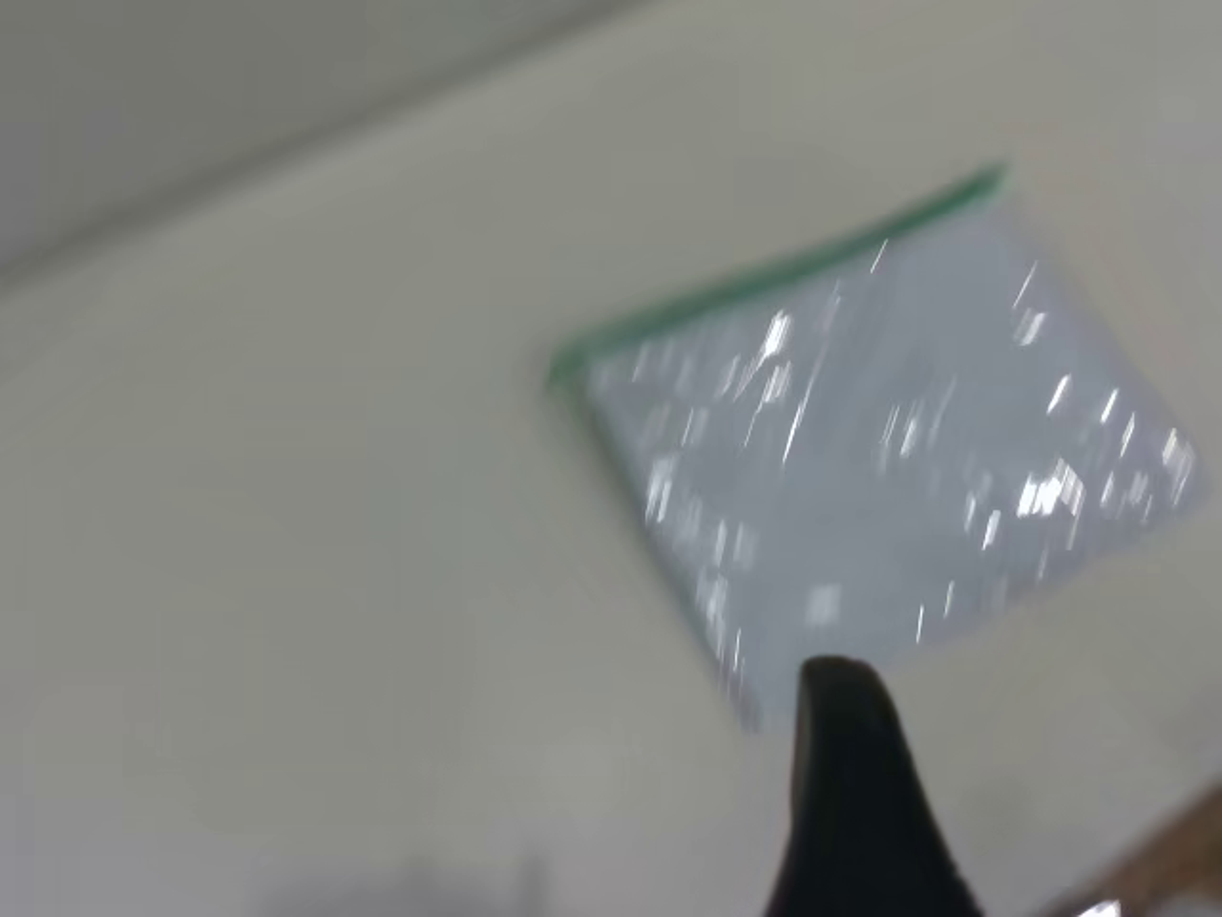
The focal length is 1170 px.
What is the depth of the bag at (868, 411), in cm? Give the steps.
True span ~ 23.8 cm
Edges: (787, 258), (981, 623)
Span in the image = sqrt((981 - 787)**2 + (623 - 258)**2) = 413 px
Distance = focal length * true span / span in the image = 1170 * 23.8 / 413 = 67.4 cm
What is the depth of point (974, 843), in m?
0.60
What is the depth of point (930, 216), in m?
0.72
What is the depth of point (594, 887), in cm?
56.9
